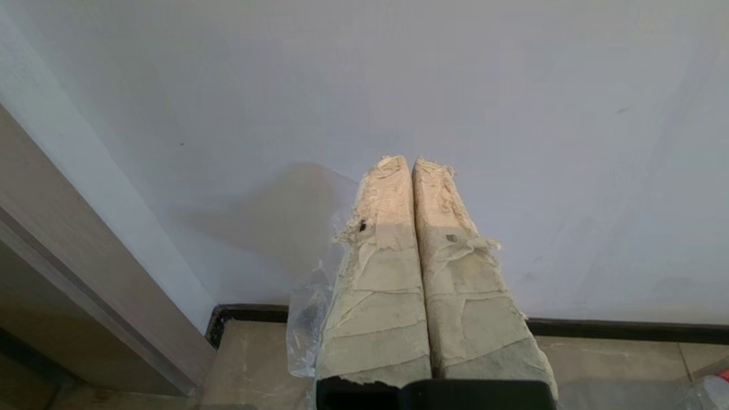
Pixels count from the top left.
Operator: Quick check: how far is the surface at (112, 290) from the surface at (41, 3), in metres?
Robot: Close to 0.340 m.
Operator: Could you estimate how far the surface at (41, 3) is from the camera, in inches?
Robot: 16.7 in.
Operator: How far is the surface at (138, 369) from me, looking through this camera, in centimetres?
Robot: The depth is 69.4 cm.
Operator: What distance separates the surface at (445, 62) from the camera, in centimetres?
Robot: I'd estimate 42.3 cm.
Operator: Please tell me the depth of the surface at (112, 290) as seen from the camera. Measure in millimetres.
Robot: Depth: 572 mm.
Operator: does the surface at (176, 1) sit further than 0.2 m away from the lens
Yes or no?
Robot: yes
